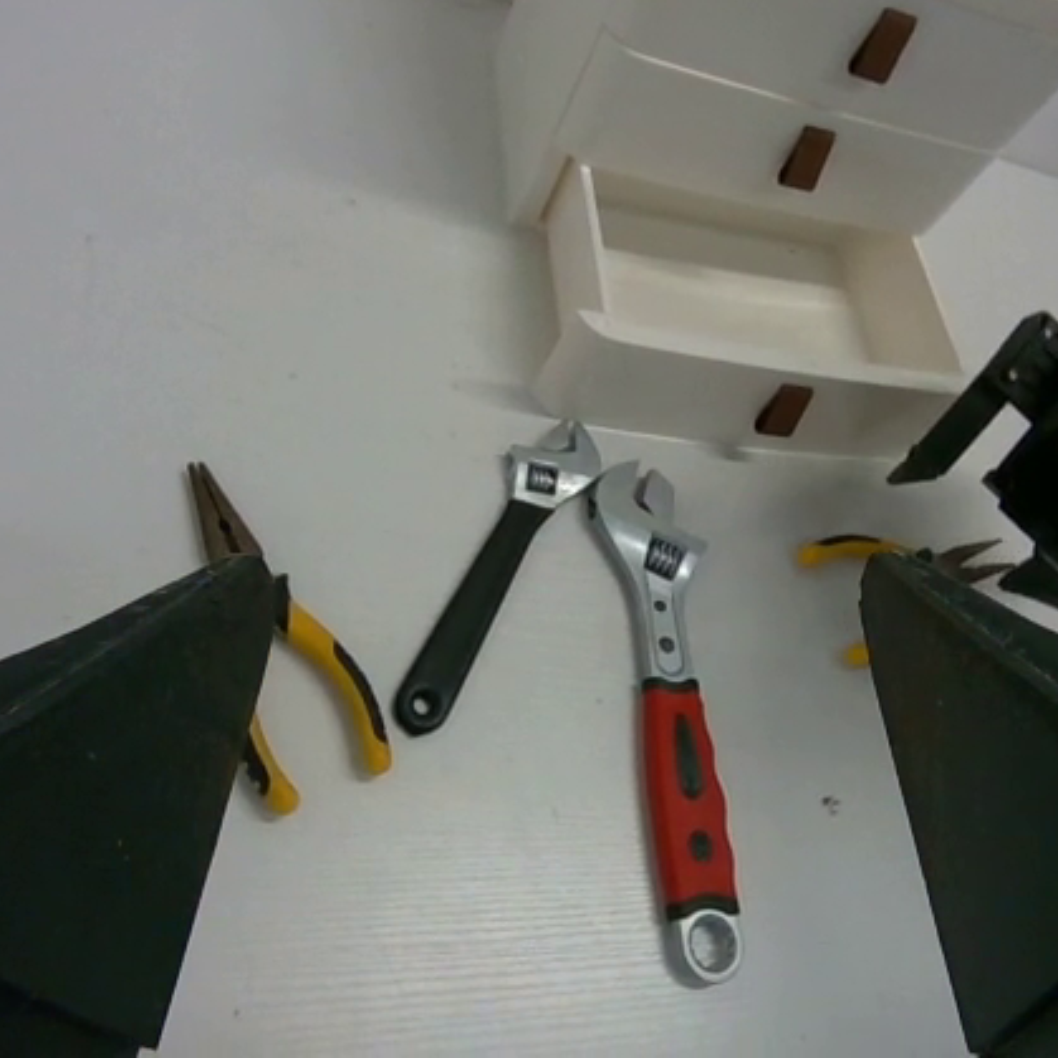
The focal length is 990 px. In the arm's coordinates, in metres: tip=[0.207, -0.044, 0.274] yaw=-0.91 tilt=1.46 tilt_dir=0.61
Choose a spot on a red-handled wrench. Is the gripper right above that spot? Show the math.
Red-handled wrench: at (632, 508)
Going straight down, the gripper lands at: (313, 887)
Offset right in the picture ≈ 0.132 m
Offset up in the picture ≈ 0.190 m
Picture right, in the arm's axes = (cos(yaw), sin(yaw)) = (cos(-0.91), sin(-0.91)) = (0.614, -0.790)
Picture up, in the arm's axes = (-sin(yaw), cos(yaw)) = (0.790, 0.614)
Move = offset right × picture right + offset up × picture up = 0.132 × (0.614, -0.790) + 0.190 × (0.790, 0.614) = (0.231, 0.012) m
Target = tip + move = (0.207, -0.044) + (0.231, 0.012) = (0.438, -0.032) m
Length of the move = √(0.231² + 0.012²) = 0.231 m
Lined up (within 0.02 m)? 0.231 ≥ 0.02, so no
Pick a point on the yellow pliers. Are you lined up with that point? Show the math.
Yellow pliers: at (311, 640)
Going straight down, the gripper lands at: (313, 887)
Offset right in the picture ≈ -0.015 m
Offset up in the picture ≈ 0.094 m
Picture right, in the arm's axes = (cos(yaw), sin(yaw)) = (cos(-0.91), sin(-0.91)) = (0.614, -0.790)
Picture up, in the arm's axes = (-sin(yaw), cos(yaw)) = (0.790, 0.614)
Move = offset right × picture right + offset up × picture up = -0.015 × (0.614, -0.790) + 0.094 × (0.790, 0.614) = (0.065, 0.070) m
Target = tip + move = (0.207, -0.044) + (0.065, 0.070) = (0.272, 0.026) m
Length of the move = √(0.065² + 0.070²) = 0.096 m
Lined up (within 0.02 m)? 0.096 ≥ 0.02, so no
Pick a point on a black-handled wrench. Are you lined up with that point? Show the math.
Black-handled wrench: at (554, 470)
Going straight down, the gripper lands at: (313, 887)
Offset right in the picture ≈ 0.091 m
Offset up in the picture ≈ 0.204 m
Picture right, in the arm's axes = (cos(yaw), sin(yaw)) = (cos(-0.91), sin(-0.91)) = (0.614, -0.790)
Picture up, in the arm's axes = (-sin(yaw), cos(yaw)) = (0.790, 0.614)
Move = offset right × picture right + offset up × picture up = 0.091 × (0.614, -0.790) + 0.204 × (0.790, 0.614) = (0.217, 0.053) m
Target = tip + move = (0.207, -0.044) + (0.217, 0.053) = (0.424, 0.009) m
Length of the move = √(0.217² + 0.053²) = 0.223 m
Lined up (within 0.02 m)? 0.223 ≥ 0.02, so no
